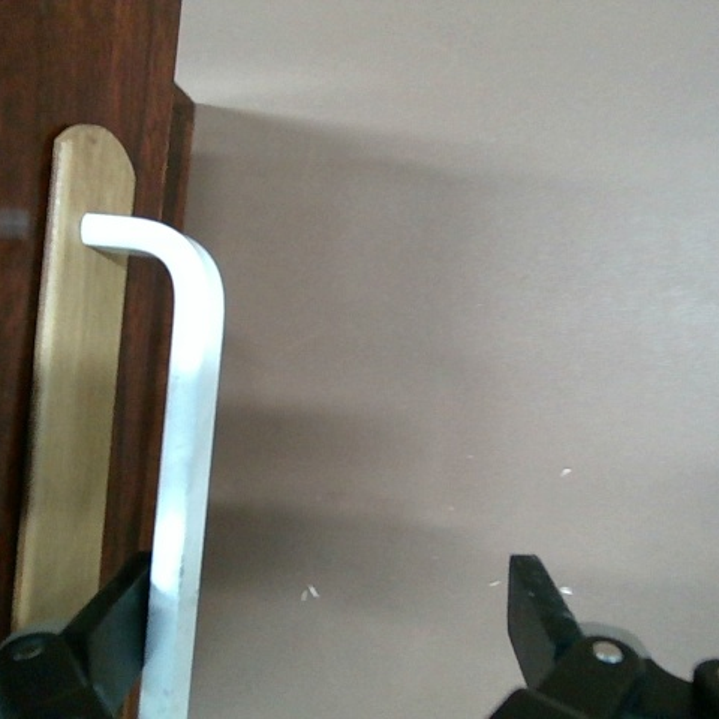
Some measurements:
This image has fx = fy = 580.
the handle seen at (x=186, y=450) from gripper fingertips:
63 millimeters
